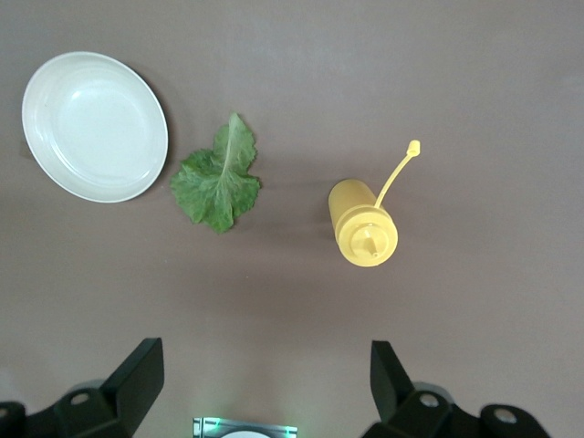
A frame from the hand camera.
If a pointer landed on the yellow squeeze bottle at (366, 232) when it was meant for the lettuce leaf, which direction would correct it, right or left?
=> left
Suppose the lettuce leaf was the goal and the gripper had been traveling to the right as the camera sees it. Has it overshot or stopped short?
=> overshot
